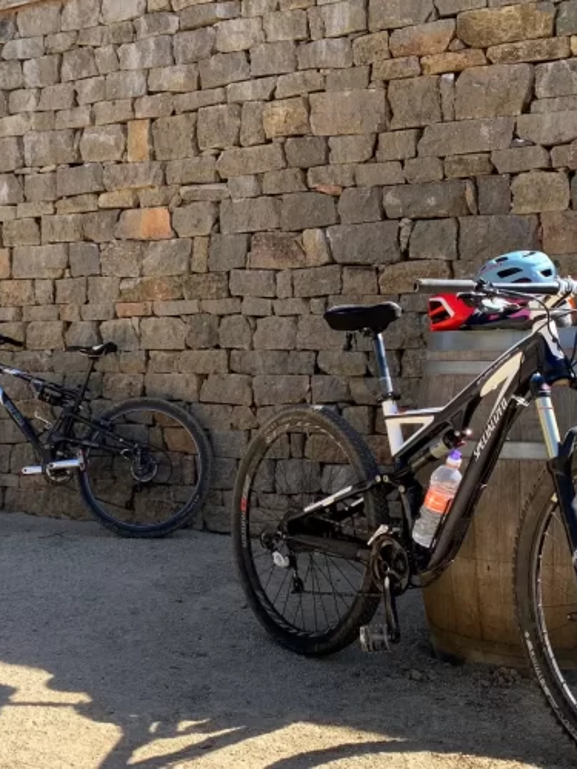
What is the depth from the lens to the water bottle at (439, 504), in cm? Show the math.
Edges: (458, 449), (419, 545)
True span across the line of sight ≈ 29.4 cm
Apparent span = √((458 - 419)² + (545 - 449)²) = 104 px
Focal length ≈ 1190 px
Depth = focal length · true span / apparent span = 1190 · 29.4 / 104 = 336.4 cm
